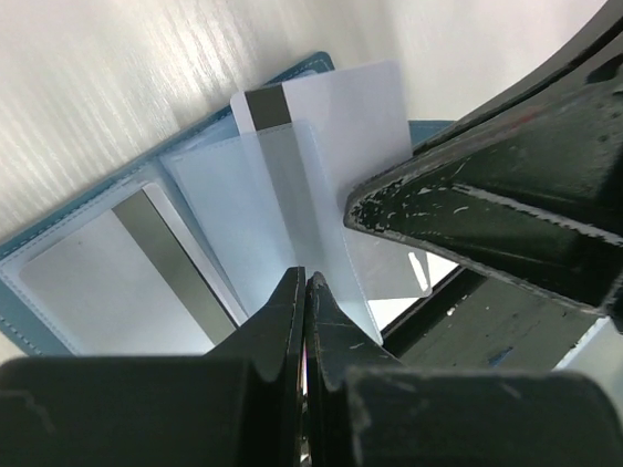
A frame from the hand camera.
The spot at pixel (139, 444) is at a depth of 3.0 cm.
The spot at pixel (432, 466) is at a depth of 3.0 cm.
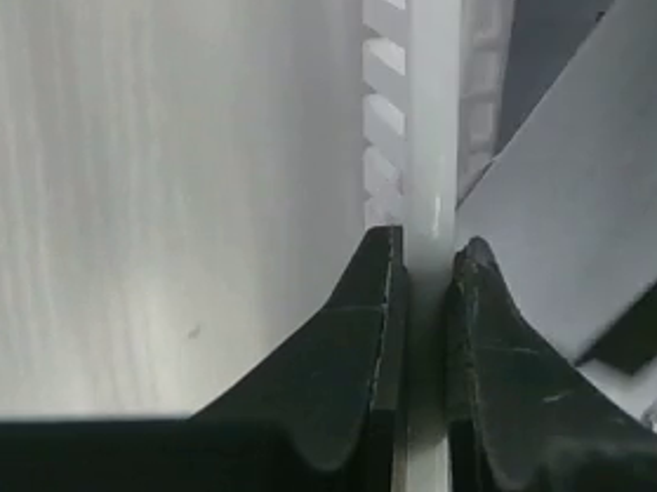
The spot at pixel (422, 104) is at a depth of 11.2 cm.
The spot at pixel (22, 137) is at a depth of 20.1 cm.
